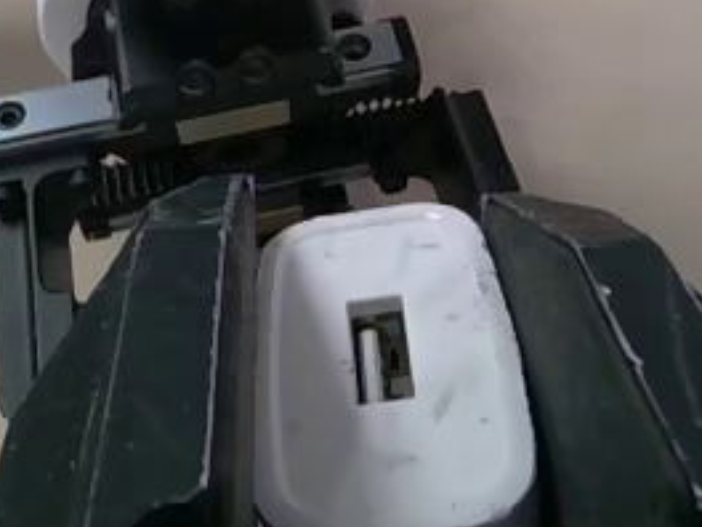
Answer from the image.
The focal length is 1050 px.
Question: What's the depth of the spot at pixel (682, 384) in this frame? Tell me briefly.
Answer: In this image, the depth of the spot at pixel (682, 384) is roughly 6.8 cm.

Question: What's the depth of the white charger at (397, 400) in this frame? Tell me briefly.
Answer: In this image, the depth of the white charger at (397, 400) is roughly 8.5 cm.

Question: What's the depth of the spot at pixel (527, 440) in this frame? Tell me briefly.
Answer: In this image, the depth of the spot at pixel (527, 440) is roughly 8.1 cm.

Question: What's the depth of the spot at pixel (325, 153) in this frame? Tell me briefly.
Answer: In this image, the depth of the spot at pixel (325, 153) is roughly 17.9 cm.

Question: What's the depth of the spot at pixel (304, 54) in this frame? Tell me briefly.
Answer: In this image, the depth of the spot at pixel (304, 54) is roughly 16.5 cm.

